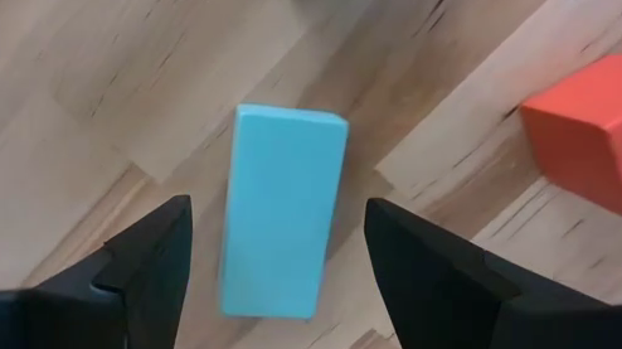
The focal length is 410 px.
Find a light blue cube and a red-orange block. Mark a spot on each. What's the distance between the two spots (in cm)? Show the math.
Light blue cube: pixel (288, 150), depth ≈ 10.1 cm
Red-orange block: pixel (587, 119), depth ≈ 9.9 cm
Gap across the image ≈ 7.4 cm
Depth gap = 10.1 - 9.9 = 0.2 cm
Total distance = √(gap across the image² + depth gap²) = √(7.4² + 0.2²) = 7.4 cm
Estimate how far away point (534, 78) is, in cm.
11.7
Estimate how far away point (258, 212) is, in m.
0.104
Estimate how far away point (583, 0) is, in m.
0.112
